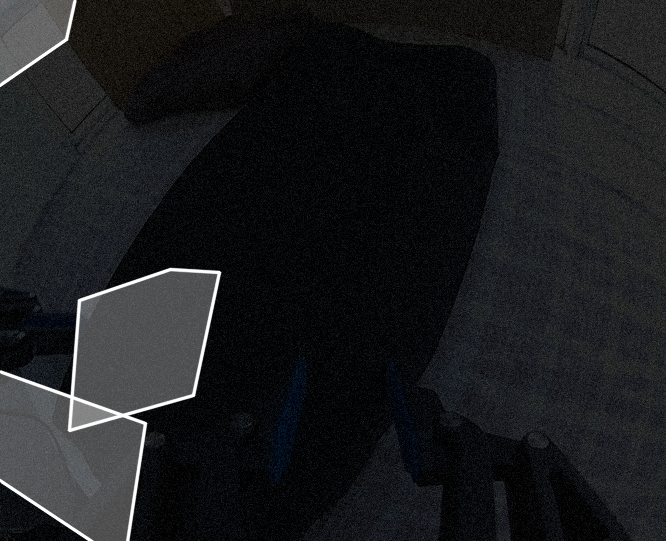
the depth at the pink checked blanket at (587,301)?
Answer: 13.1 centimeters
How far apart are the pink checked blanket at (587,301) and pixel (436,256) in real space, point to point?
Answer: 10.4 centimeters
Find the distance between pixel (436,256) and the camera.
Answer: 15.2 centimeters
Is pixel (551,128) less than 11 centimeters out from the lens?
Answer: no
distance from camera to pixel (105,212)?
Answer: 25.1 centimeters
